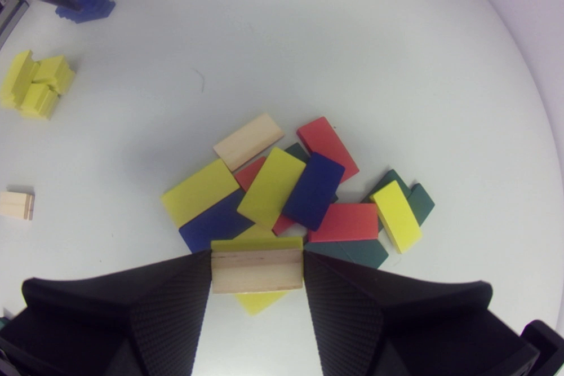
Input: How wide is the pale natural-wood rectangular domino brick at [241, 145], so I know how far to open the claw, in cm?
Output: 1.9
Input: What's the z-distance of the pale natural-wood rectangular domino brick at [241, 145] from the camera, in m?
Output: 0.150
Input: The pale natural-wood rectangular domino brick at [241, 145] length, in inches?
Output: 1.5
